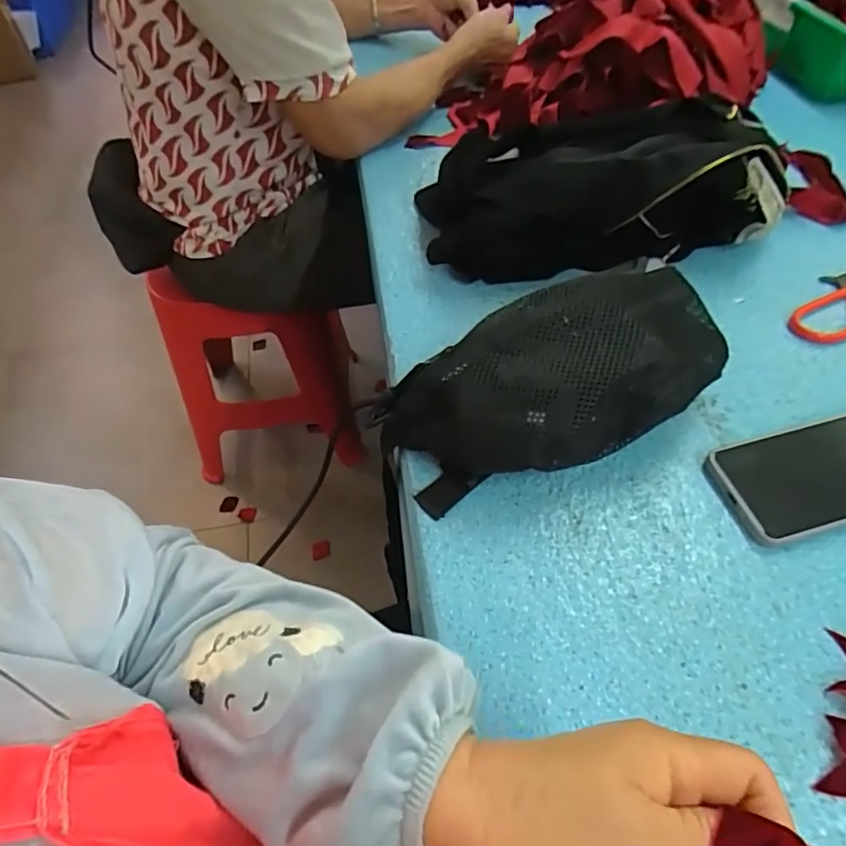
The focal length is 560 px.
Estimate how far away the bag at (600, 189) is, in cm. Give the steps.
Endpoints: (420, 215), (785, 161)
True size ≈ 36.3 cm
Apparent size = sqrt((785 - 420)^2 + (215 - 161)^2) = 369 px
Distance from the camera = focal length * true size / apparent size = 560 * 36.3 / 369 = 55.1 cm
